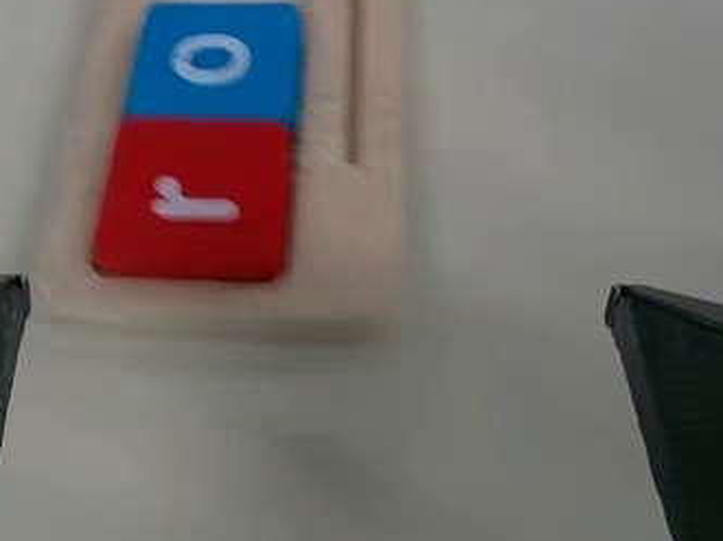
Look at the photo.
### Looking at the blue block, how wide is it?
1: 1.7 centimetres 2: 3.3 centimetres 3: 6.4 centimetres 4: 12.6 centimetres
2

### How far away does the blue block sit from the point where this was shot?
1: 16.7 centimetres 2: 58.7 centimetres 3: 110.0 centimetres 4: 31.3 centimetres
1

